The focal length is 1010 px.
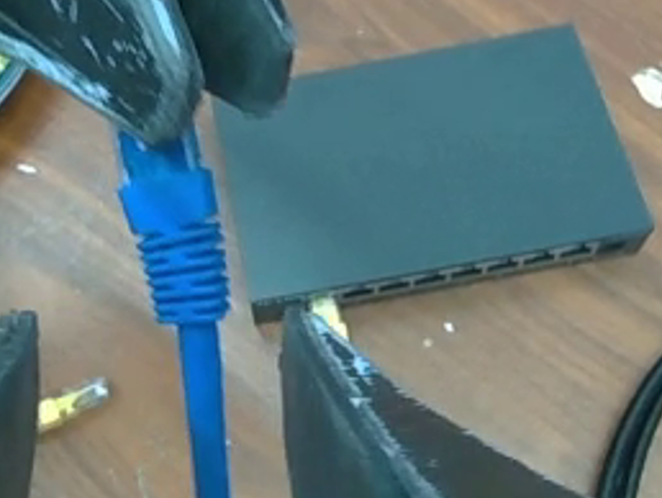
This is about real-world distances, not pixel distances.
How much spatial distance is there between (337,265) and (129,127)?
0.884ft

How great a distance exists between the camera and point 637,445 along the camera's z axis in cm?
39.7

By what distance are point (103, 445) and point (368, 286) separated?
0.402ft

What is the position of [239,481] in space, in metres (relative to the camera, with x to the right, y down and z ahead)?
(-0.036, 0.090, 0.394)

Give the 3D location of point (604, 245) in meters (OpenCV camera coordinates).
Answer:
(0.106, -0.002, 0.420)

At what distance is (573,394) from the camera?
410 mm

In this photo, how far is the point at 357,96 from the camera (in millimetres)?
435

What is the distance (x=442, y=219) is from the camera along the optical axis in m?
0.413

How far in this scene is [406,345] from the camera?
1.370 ft

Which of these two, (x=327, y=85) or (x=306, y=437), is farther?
(x=327, y=85)

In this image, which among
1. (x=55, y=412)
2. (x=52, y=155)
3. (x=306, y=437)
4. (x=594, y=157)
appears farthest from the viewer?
(x=52, y=155)

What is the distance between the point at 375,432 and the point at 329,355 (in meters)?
0.025

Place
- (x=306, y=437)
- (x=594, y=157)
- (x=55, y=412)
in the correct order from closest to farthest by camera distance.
(x=306, y=437) < (x=55, y=412) < (x=594, y=157)

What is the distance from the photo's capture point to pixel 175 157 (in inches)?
5.56

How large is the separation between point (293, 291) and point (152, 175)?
260mm

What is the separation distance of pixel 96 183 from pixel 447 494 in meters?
0.384

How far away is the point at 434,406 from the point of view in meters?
0.407

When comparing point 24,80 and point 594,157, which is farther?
point 24,80

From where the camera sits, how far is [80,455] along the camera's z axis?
1.299 feet

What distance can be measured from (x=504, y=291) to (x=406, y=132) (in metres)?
0.076

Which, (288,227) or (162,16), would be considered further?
(288,227)

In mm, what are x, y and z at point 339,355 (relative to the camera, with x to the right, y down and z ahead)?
(1, 13, 123)

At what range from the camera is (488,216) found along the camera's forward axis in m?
0.414
